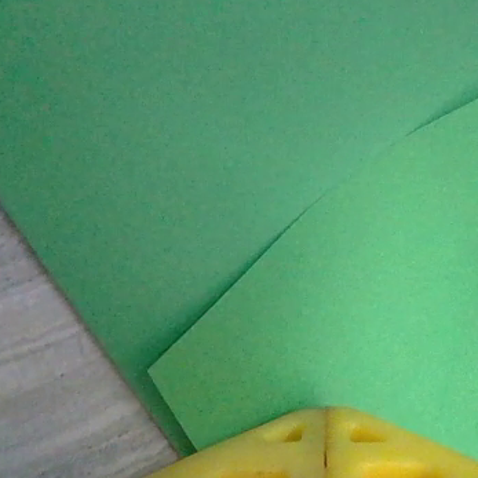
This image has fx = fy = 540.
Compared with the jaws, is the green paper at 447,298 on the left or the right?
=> Right.
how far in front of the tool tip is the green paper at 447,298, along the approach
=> 16 mm.
